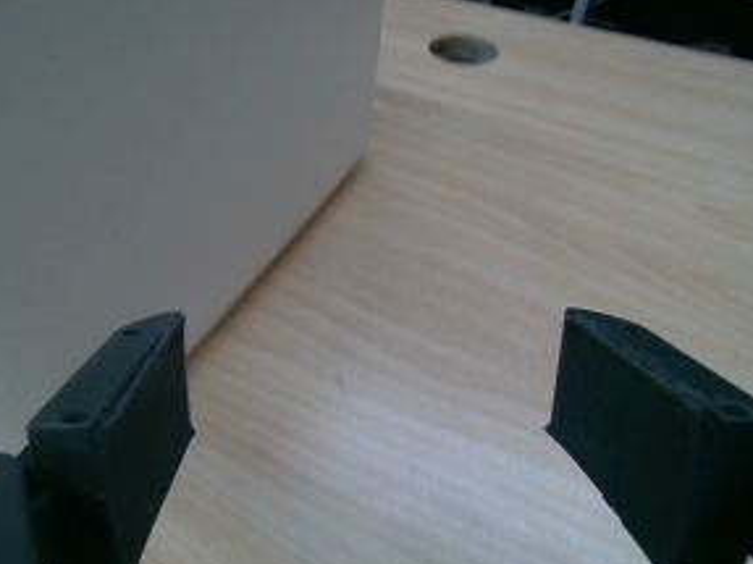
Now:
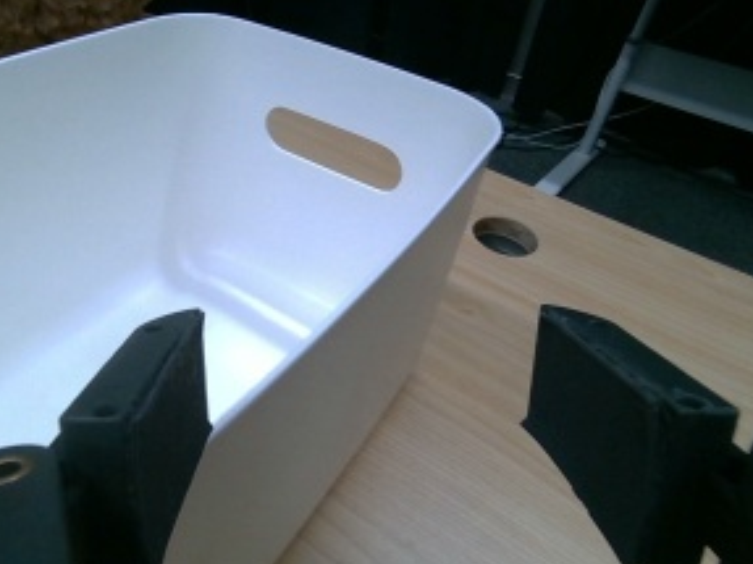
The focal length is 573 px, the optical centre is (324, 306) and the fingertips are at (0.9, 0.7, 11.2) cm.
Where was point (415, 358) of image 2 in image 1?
[364, 151]
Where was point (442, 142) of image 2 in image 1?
out of view
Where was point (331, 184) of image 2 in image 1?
out of view
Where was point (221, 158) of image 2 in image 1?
out of view
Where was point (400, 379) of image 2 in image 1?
[345, 166]
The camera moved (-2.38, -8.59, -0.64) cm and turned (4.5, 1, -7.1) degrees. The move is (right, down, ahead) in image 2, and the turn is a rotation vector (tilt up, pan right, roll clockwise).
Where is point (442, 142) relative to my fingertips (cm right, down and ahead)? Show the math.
Same point in image 1: out of view, so can't triangulate
Depth by eye: about 26.7 cm
Right of the camera = (x - centre x) * depth / focal length = (442 - 324) * 26.7 / 573 = 5.5 cm
Down from the camera = (y - centre y) * depth / focal length = (142 - 306) * 26.7 / 573 = -7.6 cm
From the fingertips = (right, down, depth) - fingertips = (5.5, -7.6, 26.7) - (0.9, 0.7, 11.2) = (4.6, -8.3, 15.5) cm
Between the fingers? no
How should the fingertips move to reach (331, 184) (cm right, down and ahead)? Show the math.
Same point in image 1: out of view, so can't triangulate
Depth by eye: about 30.9 cm
Right of the camera = (x - centre x) * depth / focal length = (331 - 324) * 30.9 / 573 = 0.4 cm
Down from the camera = (y - centre y) * depth / focal length = (184 - 306) * 30.9 / 573 = -6.6 cm
From the fingertips = (right, down, depth) - fingertips = (0.4, -6.6, 30.9) - (0.9, 0.7, 11.2) = (-0.5, -7.3, 19.7) cm
Between the fingers? no
